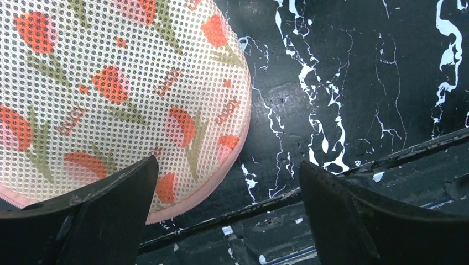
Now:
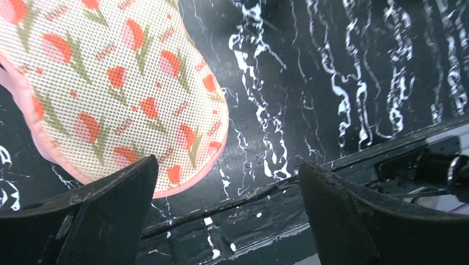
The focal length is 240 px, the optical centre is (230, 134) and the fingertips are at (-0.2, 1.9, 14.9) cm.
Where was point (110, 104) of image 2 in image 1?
[38, 85]
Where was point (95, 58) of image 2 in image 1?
out of view
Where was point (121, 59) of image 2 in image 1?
out of view
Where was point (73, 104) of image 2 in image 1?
out of view
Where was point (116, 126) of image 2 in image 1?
[59, 120]
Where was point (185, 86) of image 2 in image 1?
[171, 42]
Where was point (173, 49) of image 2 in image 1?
out of view
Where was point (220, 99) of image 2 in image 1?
[235, 59]
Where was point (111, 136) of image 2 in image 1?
[54, 138]
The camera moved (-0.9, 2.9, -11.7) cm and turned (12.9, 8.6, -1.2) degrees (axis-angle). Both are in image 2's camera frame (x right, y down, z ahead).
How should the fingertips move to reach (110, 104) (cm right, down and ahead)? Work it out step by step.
Match in image 1: (38, 85)
Lens distortion: small
With the camera's turn undone = (38, 85) rotated by (-12.9, -8.6, 1.2) degrees = (-23, 132)
Shift in x = -23 - 110 = -133 px
Pixels from centre = -23 - 230 = -253 px
Depth = (focal length × move right - pixels from centre × move ahead) / shift = (240 × (-0.9) - (-253) × (-11.7)) / (-133) = (-216 - 2960.1) / (-133) = -3176.1 / (-133) = 23.9 cm
Right of the camera ≈ -12.1 cm
Down from the camera ≈ -3.0 cm
From the fingertips = (right, down, depth) - fingertips = (-12.1, -3.0, 23.9) - (-0.2, 1.9, 14.9) = (-11.9, -4.9, 9.0) cm
Between the fingers? no
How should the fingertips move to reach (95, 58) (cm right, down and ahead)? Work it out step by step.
Match in image 1: out of view, so can't triangulate
Depth by eye ≈ 22.7 cm
Right of the camera ≈ -12.9 cm
Down from the camera ≈ -7.3 cm
From the fingertips = (right, down, depth) - fingertips = (-12.9, -7.3, 22.7) - (-0.2, 1.9, 14.9) = (-12.7, -9.2, 7.8) cm
Between the fingers? no
